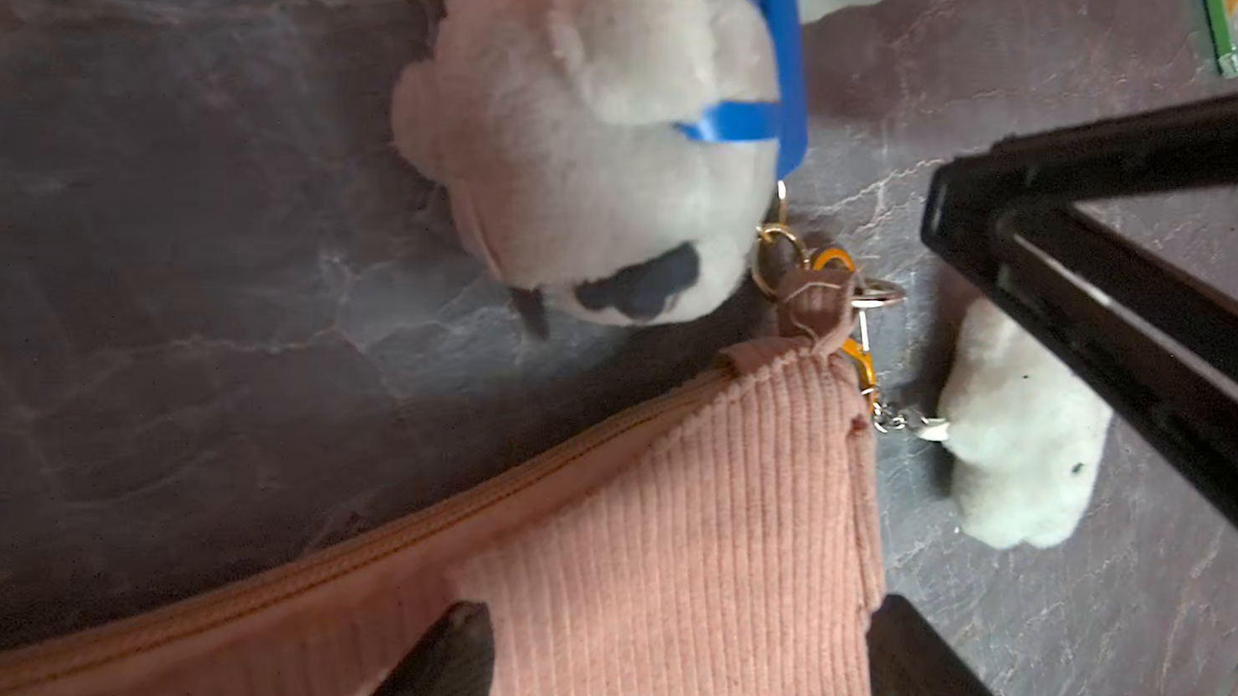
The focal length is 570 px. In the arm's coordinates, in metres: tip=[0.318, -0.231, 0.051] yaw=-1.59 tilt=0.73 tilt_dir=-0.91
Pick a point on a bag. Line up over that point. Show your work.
Bag: at (620, 486)
Going straight down, the gripper lands at: (601, 559)
Gap right in the image ≈ 0.004 m
Gap up in the image ≈ 0.013 m
Image right, in the arm's axes = (cos(yaw), sin(yaw)) = (cos(-1.59), sin(-1.59)) = (-0.019, -1.000)
Image up, in the arm's axes = (-sin(yaw), cos(yaw)) = (1.000, -0.019)
Move = gap right * image right + gap up * image up = 0.004 * (-0.019, -1.000) + 0.013 * (1.000, -0.019) = (0.013, -0.004) m
Goal = tip + move = (0.318, -0.231) + (0.013, -0.004) = (0.331, -0.235) m
Length of the move = sqrt(0.013^2 + (-0.004)^2) = 0.014 m
Lined up before the move (within 0.02 m)? 0.014 < 0.02, so yes
